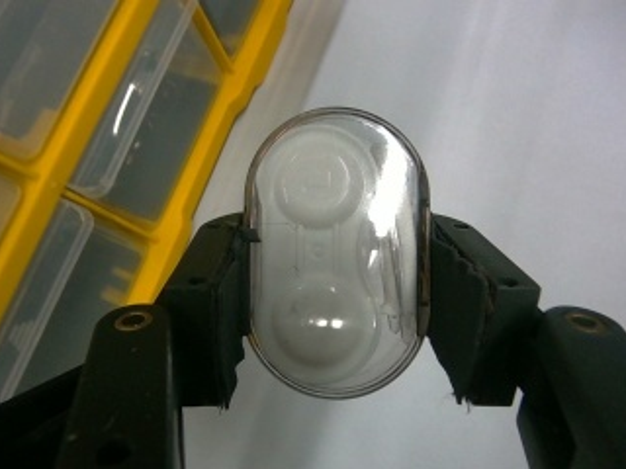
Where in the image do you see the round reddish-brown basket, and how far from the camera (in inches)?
not found
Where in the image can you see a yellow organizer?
x=55, y=155
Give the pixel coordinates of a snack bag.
not in this picture
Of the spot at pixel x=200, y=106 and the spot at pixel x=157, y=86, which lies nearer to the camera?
the spot at pixel x=157, y=86
